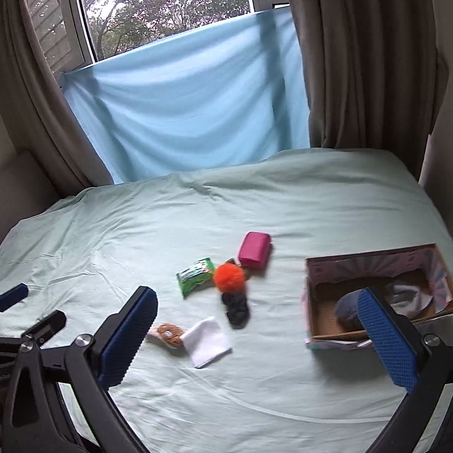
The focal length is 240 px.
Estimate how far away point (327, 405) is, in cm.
34.0
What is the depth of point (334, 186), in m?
0.76
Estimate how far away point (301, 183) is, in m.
0.80
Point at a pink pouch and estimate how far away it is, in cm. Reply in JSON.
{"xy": [254, 253], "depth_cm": 59.6}
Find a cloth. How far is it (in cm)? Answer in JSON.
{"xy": [205, 342], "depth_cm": 48.6}
